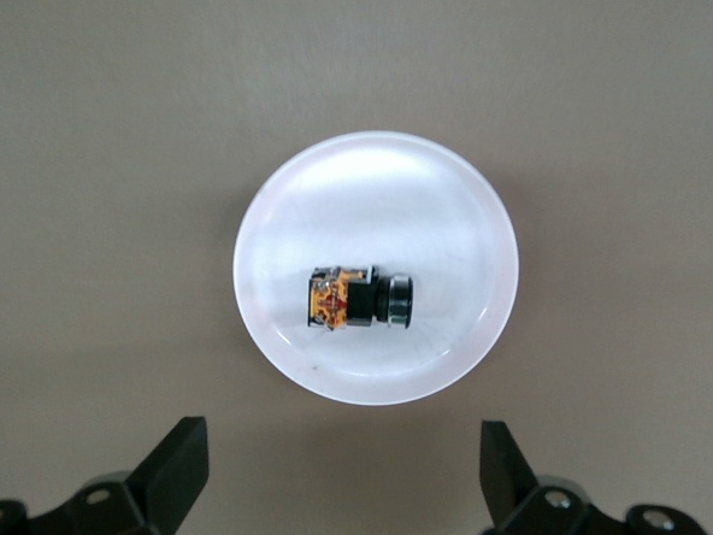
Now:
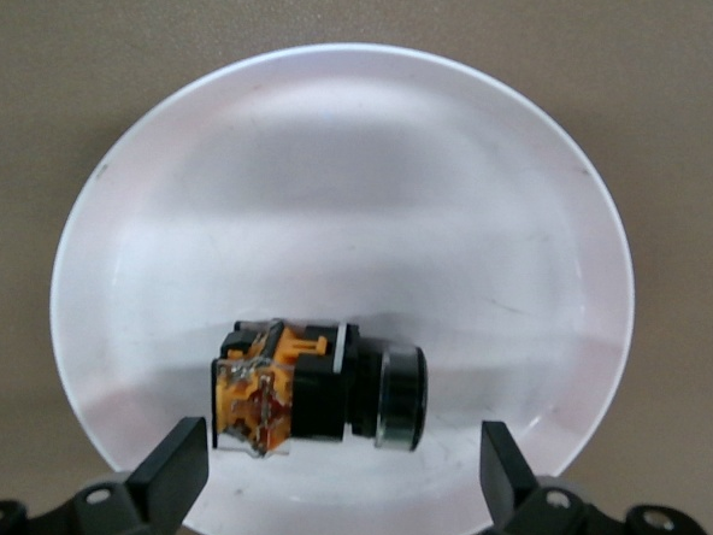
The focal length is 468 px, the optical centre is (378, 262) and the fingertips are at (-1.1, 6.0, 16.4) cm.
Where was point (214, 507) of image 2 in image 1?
[303, 373]
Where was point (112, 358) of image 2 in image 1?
[253, 287]
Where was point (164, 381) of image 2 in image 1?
[277, 300]
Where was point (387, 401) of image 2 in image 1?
[393, 303]
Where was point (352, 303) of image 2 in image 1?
[375, 257]
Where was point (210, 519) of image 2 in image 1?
[301, 378]
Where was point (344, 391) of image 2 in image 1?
[371, 293]
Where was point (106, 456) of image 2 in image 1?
[252, 335]
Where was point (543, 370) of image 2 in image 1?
[479, 292]
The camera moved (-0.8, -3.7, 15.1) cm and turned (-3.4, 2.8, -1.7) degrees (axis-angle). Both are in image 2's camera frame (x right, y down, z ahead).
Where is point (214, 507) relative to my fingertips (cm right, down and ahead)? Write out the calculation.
In image 1: (303, 373)
Lens distortion: small
With the camera's turn undone = (303, 373) rotated by (3.4, -2.8, 1.7) degrees = (278, 342)
Parallax in y = 342 - 507 = -165 px
Pixels from centre = 342 - 262 = 80 px
Depth = (focal length × move down - pixels from centre × move ahead) / parallax = (468 × (-3.7) - 80 × 15.1) / (-165) = (-1731.6 - 1208) / (-165) = -2939.6 / (-165) = 17.8 cm
Right of the camera ≈ -6.3 cm
Down from the camera ≈ 9.5 cm
From the fingertips = (right, down, depth) - fingertips = (-6.3, 9.5, 17.8) - (-1.1, 6.0, 16.4) = (-5.2, 3.5, 1.4) cm
Between the fingers? no
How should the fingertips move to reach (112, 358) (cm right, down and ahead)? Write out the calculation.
In image 1: (253, 287)
Lens distortion: small
With the camera's turn undone = (253, 287) rotated by (3.4, -2.8, 1.7) degrees = (228, 255)
Parallax in x = 228 - 112 = 116 px
Pixels from centre = 228 - 378 = -150 px
Depth = (focal length × move right - pixels from centre × move ahead) / parallax = (468 × (-0.8) - (-150) × 15.1) / 116 = (-374.4 - (-2265)) / 116 = 1890.6 / 116 = 16.3 cm
Right of the camera = (x - centre x) × depth / focal length = (112 - 378) × 16.3 / 468 = -9.3 cm
Down from the camera = (y - centre y) × depth / focal length = (358 - 262) × 16.3 / 468 = 3.3 cm
From the fingertips = (right, down, depth) - fingertips = (-9.3, 3.3, 16.3) - (-1.1, 6.0, 16.4) = (-8.2, -2.7, -0.1) cm
Between the fingers? no
